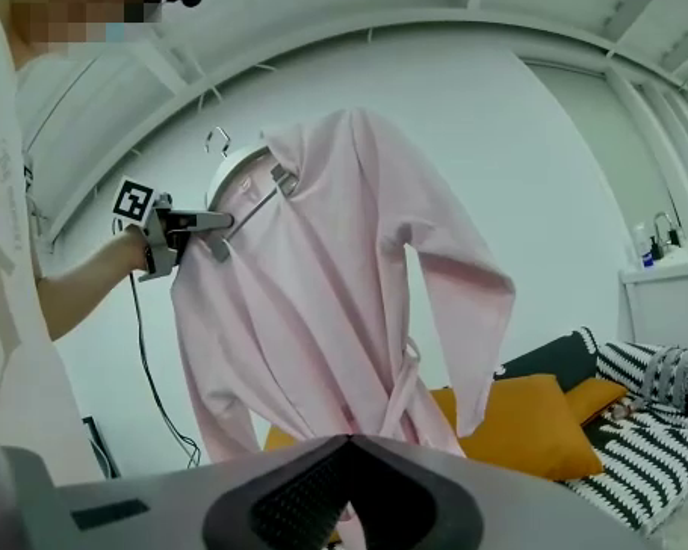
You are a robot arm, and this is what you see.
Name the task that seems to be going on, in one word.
Hanging
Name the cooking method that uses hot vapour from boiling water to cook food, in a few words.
Steaming
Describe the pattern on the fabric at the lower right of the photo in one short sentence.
It has jagged black and white stripes.
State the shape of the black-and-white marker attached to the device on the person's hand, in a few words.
Flat square
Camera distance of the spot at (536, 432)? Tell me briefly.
Somewhere near 38.0 cm.
